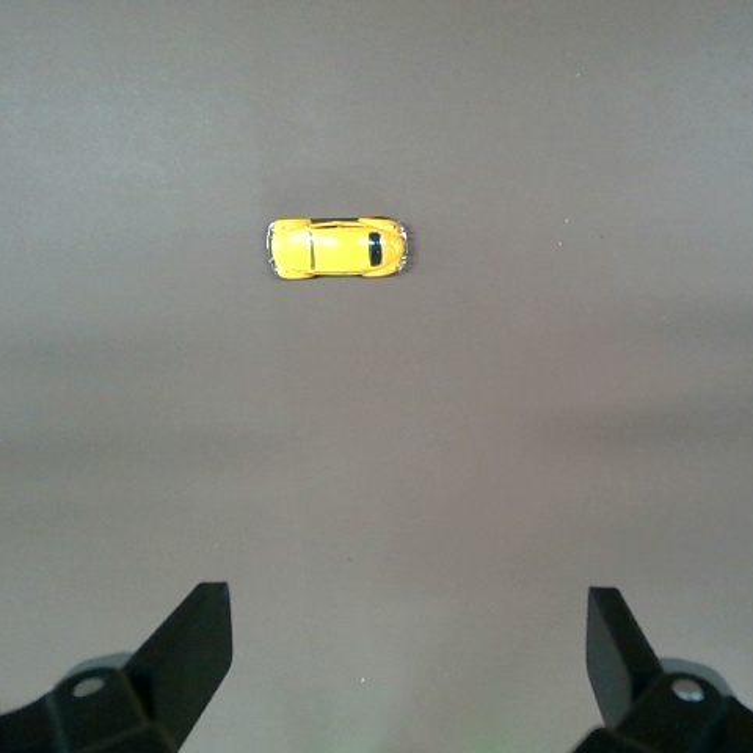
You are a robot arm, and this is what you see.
Query: Before the grasp: does the car at (338, 250) fit within a 20 mm grip aperture?
Result: Nope
Query: Compute the real length of the car at (338, 250).
Result: ~113 mm
Query: I want to know how far the car at (338, 250) is from the camera.
Result: ~468 mm
